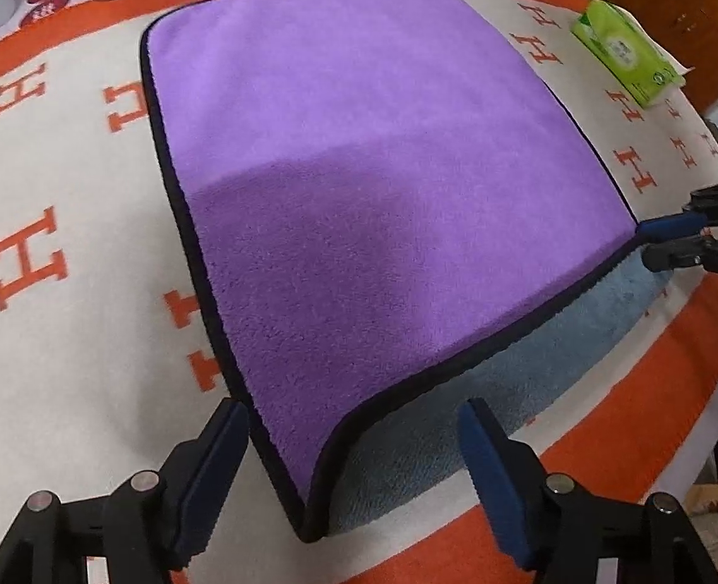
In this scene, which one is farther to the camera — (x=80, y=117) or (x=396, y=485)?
(x=80, y=117)

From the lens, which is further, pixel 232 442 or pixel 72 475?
pixel 72 475

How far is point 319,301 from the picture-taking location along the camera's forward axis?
0.161 m

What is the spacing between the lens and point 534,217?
20.8cm

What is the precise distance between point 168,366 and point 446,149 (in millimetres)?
181

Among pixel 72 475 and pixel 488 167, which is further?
pixel 488 167

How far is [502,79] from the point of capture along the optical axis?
250 mm

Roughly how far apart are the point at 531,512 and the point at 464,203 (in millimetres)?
162

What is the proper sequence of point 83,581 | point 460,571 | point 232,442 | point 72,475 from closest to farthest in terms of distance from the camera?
point 83,581 → point 232,442 → point 72,475 → point 460,571

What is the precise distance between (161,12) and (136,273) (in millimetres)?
222

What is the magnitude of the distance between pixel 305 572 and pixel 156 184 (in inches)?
7.34

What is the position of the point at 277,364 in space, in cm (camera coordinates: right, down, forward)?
(-3.2, 2.8, 14.9)

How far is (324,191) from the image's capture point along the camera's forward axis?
17.9 centimetres

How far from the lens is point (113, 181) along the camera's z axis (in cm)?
16.1

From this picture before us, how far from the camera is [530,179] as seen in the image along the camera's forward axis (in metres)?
0.218

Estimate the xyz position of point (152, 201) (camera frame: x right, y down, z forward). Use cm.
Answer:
(-9.7, -4.4, 16.3)

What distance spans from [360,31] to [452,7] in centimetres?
11.6

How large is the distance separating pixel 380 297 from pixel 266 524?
0.106 metres

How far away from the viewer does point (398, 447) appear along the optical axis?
0.133 meters

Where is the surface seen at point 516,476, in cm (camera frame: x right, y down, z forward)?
(3.6, 4.1, 7.6)

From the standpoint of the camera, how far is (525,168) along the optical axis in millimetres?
221

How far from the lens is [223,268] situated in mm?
156

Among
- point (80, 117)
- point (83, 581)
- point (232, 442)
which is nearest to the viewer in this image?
point (83, 581)
